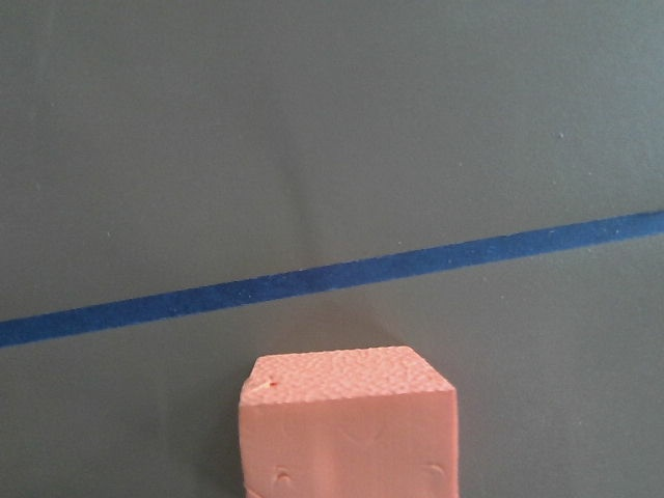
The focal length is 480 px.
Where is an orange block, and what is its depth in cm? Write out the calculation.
Pixel: (354, 422)
Edges: (240, 422), (457, 422)
Span in the image = 457 - 240 = 217 px
Actual span: about 5.8 cm
Depth = focal length * actual span / span in the image = 480 * 5.8 / 217 = 12.8 cm
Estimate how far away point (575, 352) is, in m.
0.192
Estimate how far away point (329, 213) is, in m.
0.187
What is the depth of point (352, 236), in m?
0.187
